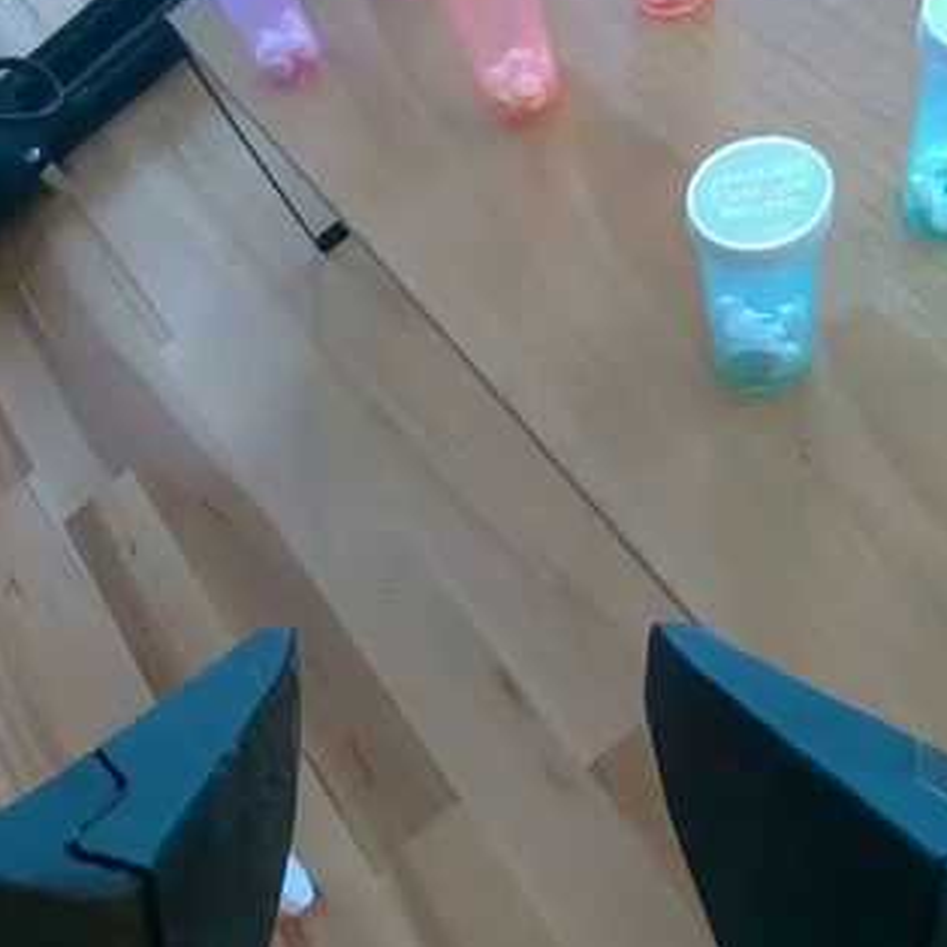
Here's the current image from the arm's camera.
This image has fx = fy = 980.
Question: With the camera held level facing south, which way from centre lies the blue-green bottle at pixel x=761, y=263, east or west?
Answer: west

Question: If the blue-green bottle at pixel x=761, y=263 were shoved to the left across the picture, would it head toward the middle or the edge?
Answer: the middle

